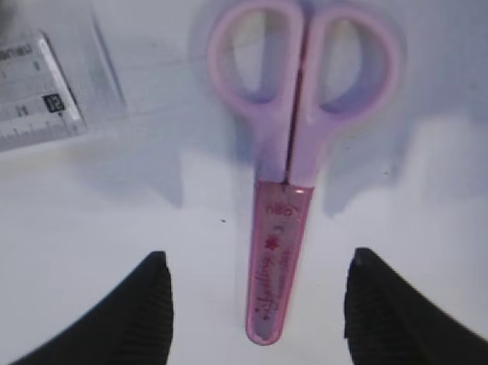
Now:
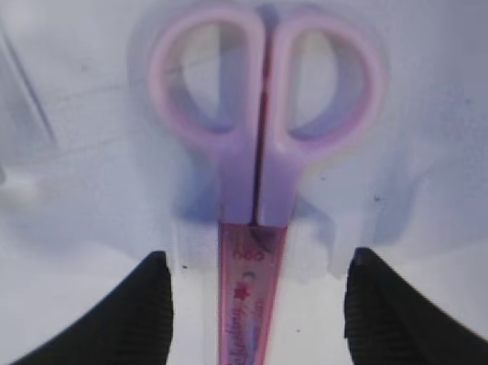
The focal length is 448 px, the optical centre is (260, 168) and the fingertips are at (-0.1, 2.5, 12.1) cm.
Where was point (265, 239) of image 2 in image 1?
[294, 197]
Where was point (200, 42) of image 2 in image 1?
[248, 26]
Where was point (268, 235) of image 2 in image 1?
[297, 194]
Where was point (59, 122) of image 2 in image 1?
[130, 89]
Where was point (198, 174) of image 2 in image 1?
[240, 138]
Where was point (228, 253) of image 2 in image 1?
[262, 208]
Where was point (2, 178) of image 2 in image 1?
[85, 130]
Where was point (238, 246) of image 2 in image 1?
[271, 202]
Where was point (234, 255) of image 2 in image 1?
[267, 210]
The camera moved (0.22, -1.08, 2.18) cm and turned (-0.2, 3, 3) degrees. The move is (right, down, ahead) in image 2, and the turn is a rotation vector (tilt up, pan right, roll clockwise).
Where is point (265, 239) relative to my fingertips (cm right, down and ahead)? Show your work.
Same point in image 1: (294, 197)
Lens distortion: small
With the camera's turn undone = (294, 197) rotated by (0.2, -3, -3) degrees = (272, 194)
Disparity in y = 194 - 239 = -45 px
Pixels from centre = 194 - 168 = 26 px
Depth = (focal length * move down - pixels from centre * move ahead) / disparity = (448 * (-1.08) - 26 * 2.18) / (-45) = (-483.84 - 56.68) / (-45) = -540.52 / (-45) = 12.0 cm
Right of the camera = (x - centre x) * depth / focal length = (265 - 260) * 12.0 / 448 = 0.1 cm
Down from the camera = (y - centre y) * depth / focal length = (239 - 168) * 12.0 / 448 = 1.9 cm
Offset = (right, down, depth) - fingertips = (0.1, 1.9, 12.0) - (-0.1, 2.5, 12.1) = (0.2, -0.6, -0.1) cm
Between the fingers? yes
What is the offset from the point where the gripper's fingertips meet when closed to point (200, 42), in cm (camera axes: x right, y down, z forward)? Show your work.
Same point in image 1: (248, 26)
Lens distortion: small
With the camera's turn undone = (248, 26) rotated by (0.2, -3, -3) degrees = (217, 25)
Disparity in x = 217 - 200 = 17 px
Pixels from centre = 217 - 260 = -43 px
Depth = (focal length * move right - pixels from centre * move ahead) / disparity = (448 * 0.22 - (-43) * 2.18) / 17 = (98.56 - (-93.74)) / 17 = 192.3 / 17 = 11.3 cm
Right of the camera = (x - centre x) * depth / focal length = (200 - 260) * 11.3 / 448 = -1.5 cm
Down from the camera = (y - centre y) * depth / focal length = (42 - 168) * 11.3 / 448 = -3.2 cm
Offset = (right, down, depth) - fingertips = (-1.5, -3.2, 11.3) - (-0.1, 2.5, 12.1) = (-1.4, -5.7, -0.8) cm
Between the fingers? no
